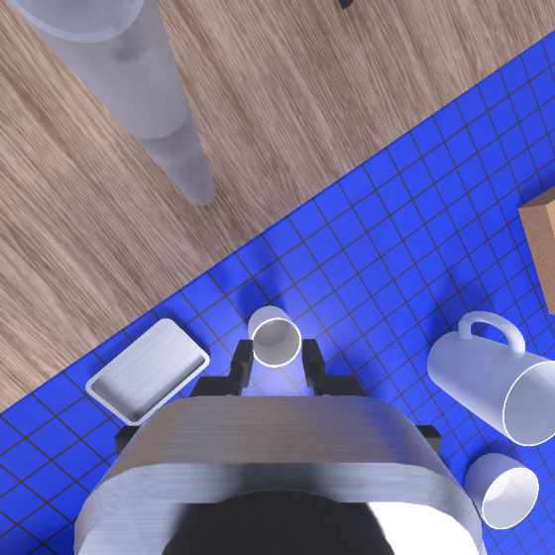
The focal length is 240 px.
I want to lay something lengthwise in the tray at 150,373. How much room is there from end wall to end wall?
0.080 meters.

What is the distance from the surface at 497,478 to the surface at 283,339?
0.296 meters.

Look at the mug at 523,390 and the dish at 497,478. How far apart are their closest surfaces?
0.102 meters.

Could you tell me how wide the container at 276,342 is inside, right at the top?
0.037 meters.

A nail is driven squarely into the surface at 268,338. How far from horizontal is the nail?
90°.

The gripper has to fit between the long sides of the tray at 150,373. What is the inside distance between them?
0.049 meters.

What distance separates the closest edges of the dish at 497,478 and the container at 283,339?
0.292 meters.

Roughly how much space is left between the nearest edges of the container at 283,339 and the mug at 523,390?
0.159 meters.

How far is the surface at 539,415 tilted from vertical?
1°.

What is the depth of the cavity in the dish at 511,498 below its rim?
0.024 meters.

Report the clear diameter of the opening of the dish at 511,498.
0.077 meters.

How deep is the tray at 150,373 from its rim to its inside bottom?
0.008 meters.

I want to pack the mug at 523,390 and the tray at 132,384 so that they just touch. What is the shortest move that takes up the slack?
0.230 meters.

